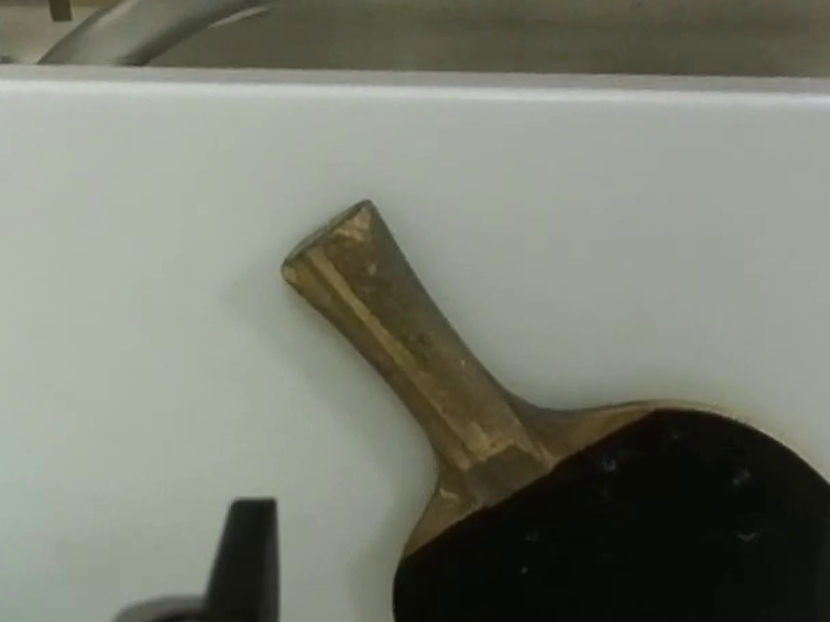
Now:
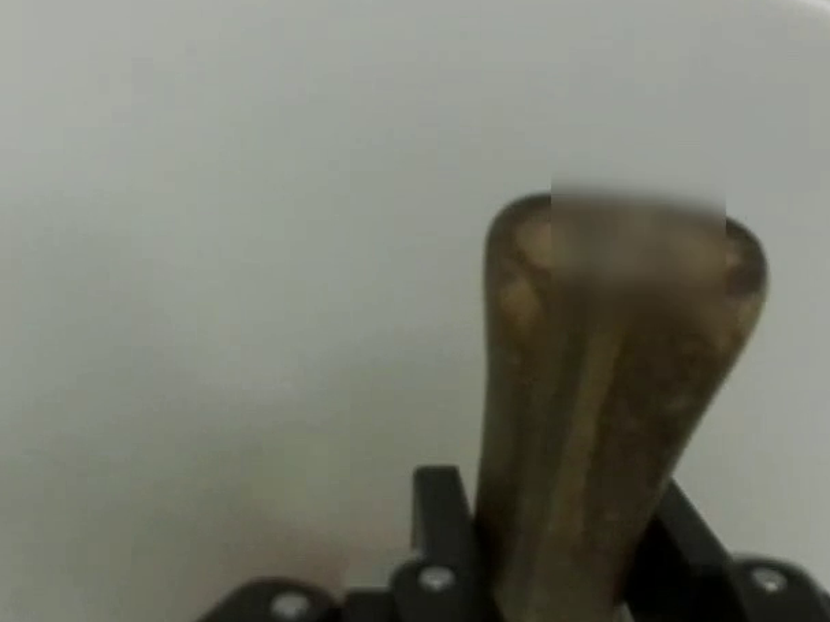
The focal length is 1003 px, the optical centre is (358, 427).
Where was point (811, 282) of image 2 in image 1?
[748, 267]
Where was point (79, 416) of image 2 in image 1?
[284, 493]
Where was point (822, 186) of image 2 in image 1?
[730, 205]
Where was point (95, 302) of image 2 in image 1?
[276, 415]
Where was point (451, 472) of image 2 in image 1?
on the gripper
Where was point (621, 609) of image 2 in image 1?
moved
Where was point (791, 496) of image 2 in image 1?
[795, 417]
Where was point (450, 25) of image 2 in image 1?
[452, 181]
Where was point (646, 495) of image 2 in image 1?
on the gripper
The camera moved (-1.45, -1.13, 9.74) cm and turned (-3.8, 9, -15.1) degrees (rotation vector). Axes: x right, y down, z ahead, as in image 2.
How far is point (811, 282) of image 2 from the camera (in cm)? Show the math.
Same point in image 1: (748, 267)
Lens distortion: small
Corrected for the turn = (748, 267) rotated by (3.8, -9, 15.1) degrees = (615, 292)
Shift in x = 615 - 811 = -196 px
Pixels from centre = 615 - 358 = 257 px
Depth = (focal length × move right - pixels from centre × move ahead) / shift = (1003 × (-1.45) - 257 × 9.74) / (-196) = (-1454.35 - 2503.18) / (-196) = -3957.53 / (-196) = 20.2 cm
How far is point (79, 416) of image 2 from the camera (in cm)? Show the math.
Same point in image 1: (284, 493)
Lens distortion: small
Corrected for the turn = (284, 493) rotated by (3.8, -9, 15.1) degrees = (118, 385)
Shift in x = 118 - 79 = 39 px
Pixels from centre = 118 - 358 = -240 px
Depth = (focal length × move right - pixels from centre × move ahead) / shift = (1003 × (-1.45) - (-240) × 9.74) / 39 = (-1454.35 - (-2337.6)) / 39 = 883.25 / 39 = 22.6 cm
